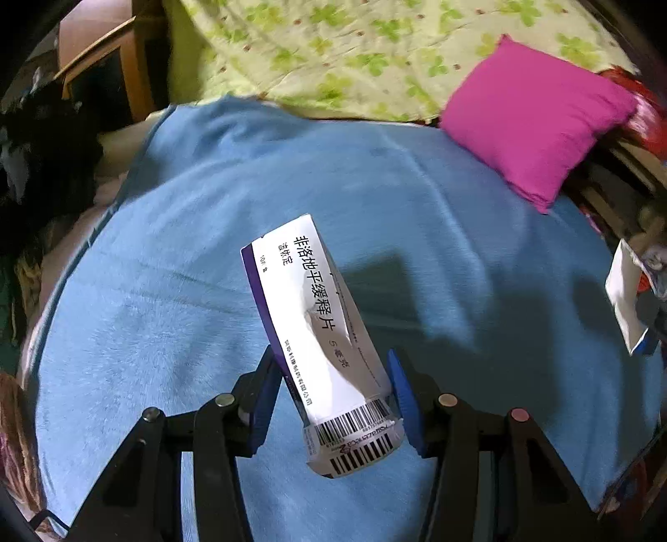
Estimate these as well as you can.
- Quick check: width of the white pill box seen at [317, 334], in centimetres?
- 4.2 cm, roughly.
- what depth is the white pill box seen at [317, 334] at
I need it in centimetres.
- I'd say 10.1 cm.
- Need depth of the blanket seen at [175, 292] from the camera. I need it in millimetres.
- 202 mm, roughly.
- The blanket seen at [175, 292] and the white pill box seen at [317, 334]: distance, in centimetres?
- approx 17.2 cm
